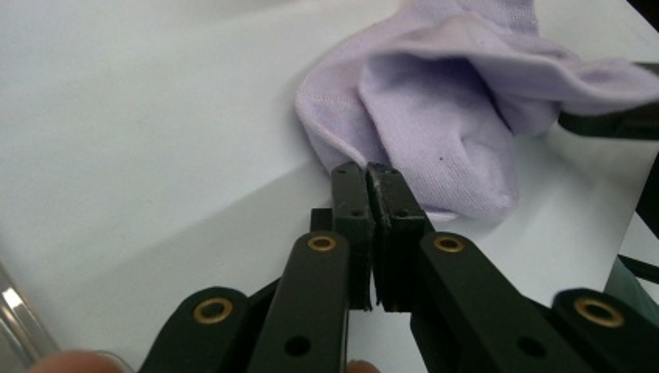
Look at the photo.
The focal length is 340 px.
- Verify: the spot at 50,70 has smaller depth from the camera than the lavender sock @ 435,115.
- yes
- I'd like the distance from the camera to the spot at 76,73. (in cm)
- 10.0 cm
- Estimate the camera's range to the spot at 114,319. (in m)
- 0.081 m
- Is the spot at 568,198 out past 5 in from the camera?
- yes
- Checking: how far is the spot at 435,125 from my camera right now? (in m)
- 0.124 m
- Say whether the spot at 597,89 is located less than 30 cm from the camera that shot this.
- yes
